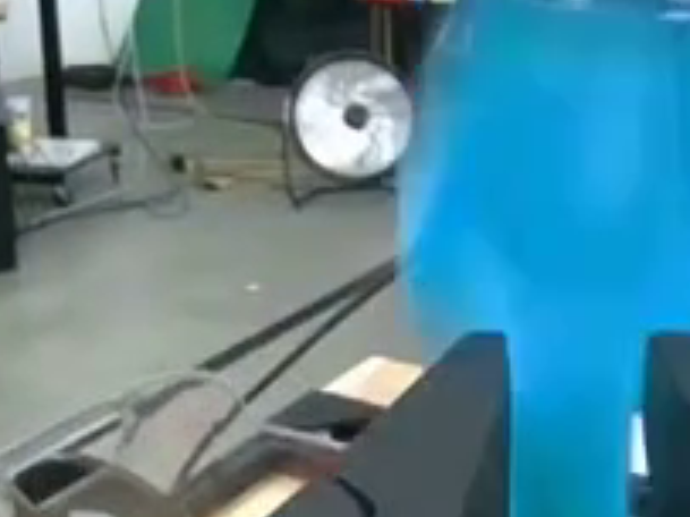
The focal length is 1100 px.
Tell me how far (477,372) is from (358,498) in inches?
0.98

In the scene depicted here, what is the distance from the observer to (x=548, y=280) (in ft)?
0.359

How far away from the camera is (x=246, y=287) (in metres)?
3.505

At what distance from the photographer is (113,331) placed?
3190 mm

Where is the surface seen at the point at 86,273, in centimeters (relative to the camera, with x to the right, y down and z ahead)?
(-80.6, 4.3, 364.3)

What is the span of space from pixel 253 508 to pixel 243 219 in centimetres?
348.7

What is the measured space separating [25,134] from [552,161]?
4.497 metres

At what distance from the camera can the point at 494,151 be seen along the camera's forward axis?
115 mm

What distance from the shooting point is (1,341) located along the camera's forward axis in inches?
124.55

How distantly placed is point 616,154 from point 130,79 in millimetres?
5643

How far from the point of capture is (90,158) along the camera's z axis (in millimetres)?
4293

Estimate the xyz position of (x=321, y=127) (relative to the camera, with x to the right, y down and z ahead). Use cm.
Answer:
(-8.0, -51.4, 432.5)

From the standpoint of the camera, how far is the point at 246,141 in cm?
504.2

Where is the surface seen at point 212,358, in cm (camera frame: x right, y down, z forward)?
(-34.0, 26.2, 301.5)

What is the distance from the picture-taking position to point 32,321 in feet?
10.791

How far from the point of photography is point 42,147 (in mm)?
4344
